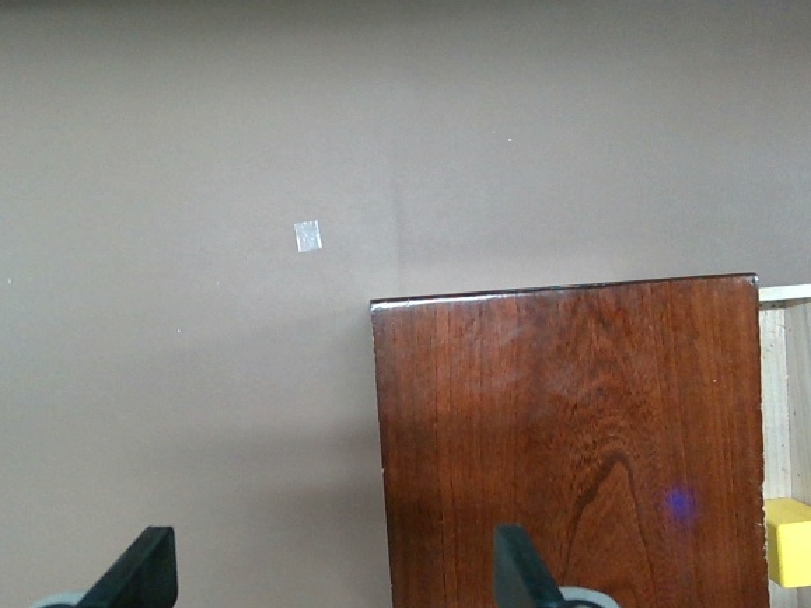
| fingertip distance (the yellow block) (millimeters) | 426 |
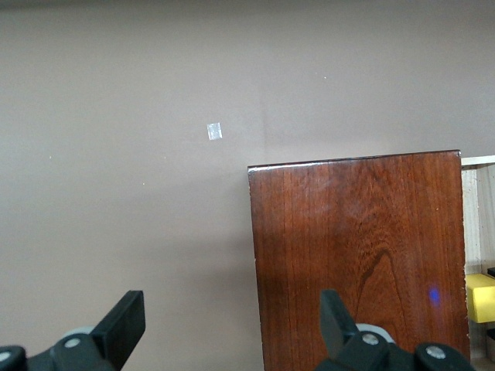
| fingertip distance (the yellow block) (millimeters) | 418 |
